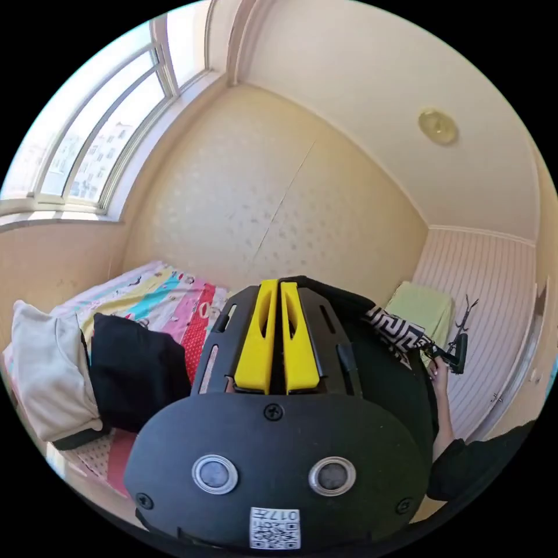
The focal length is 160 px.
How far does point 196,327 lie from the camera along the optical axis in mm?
857

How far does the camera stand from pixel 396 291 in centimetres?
204.6

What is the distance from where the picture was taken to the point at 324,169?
4.532ft

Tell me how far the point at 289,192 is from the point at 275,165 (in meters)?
0.297

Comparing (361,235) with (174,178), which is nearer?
(174,178)

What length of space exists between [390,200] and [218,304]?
2225 mm

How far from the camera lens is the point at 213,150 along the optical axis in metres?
1.150

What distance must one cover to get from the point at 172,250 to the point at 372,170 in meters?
2.320

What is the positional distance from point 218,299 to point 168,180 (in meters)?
1.238

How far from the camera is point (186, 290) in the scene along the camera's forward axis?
1.153 metres

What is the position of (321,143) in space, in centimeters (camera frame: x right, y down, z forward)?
(42.0, -143.8, 128.9)

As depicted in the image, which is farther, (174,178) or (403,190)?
(403,190)

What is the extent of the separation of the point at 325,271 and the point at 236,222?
1.018 meters

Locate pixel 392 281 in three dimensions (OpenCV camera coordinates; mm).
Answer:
(1554, -33, 1973)

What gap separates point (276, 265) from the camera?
1588mm

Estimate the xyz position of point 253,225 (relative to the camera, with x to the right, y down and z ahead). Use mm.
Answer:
(-249, -533, 1439)

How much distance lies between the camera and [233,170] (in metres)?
1.253

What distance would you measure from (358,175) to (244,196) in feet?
4.092

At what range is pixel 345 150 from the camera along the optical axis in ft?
4.397

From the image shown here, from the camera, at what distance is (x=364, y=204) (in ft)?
5.120
